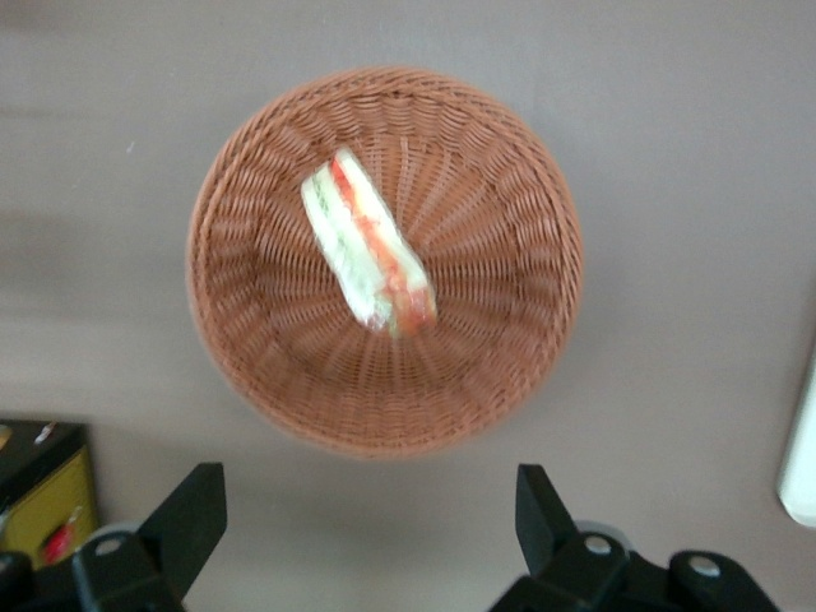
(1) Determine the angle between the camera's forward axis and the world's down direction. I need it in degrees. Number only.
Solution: 15
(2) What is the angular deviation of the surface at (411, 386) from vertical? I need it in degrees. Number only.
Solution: 86
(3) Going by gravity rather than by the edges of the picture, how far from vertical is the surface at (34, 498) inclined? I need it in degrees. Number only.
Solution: 1
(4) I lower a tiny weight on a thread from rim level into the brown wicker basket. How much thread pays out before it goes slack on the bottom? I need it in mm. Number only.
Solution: 46
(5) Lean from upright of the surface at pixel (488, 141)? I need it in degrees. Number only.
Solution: 33
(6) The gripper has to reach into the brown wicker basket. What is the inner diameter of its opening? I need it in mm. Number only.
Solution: 276
